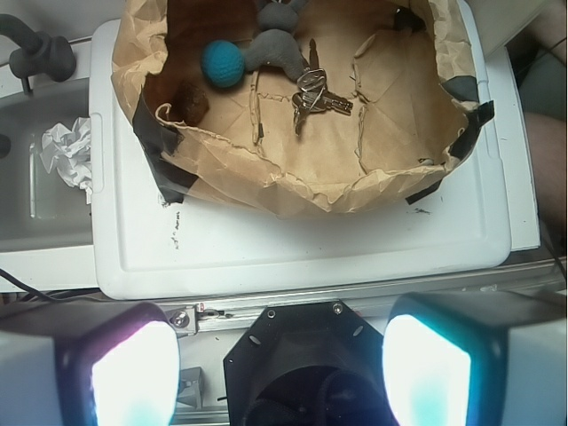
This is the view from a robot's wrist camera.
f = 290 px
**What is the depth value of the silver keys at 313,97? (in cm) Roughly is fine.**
Along the camera's viewing axis, the silver keys at 313,97 is 28 cm out.

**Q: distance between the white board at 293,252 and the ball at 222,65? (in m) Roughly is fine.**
Going straight from the white board at 293,252 to the ball at 222,65 covers 0.18 m.

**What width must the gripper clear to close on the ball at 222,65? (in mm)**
The real-world width of the ball at 222,65 is close to 38 mm.

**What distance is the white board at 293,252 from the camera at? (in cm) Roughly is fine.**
The camera sees the white board at 293,252 at a depth of 28 cm.

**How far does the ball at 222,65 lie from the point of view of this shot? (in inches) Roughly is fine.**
The distance from the camera to the ball at 222,65 is 10 in.

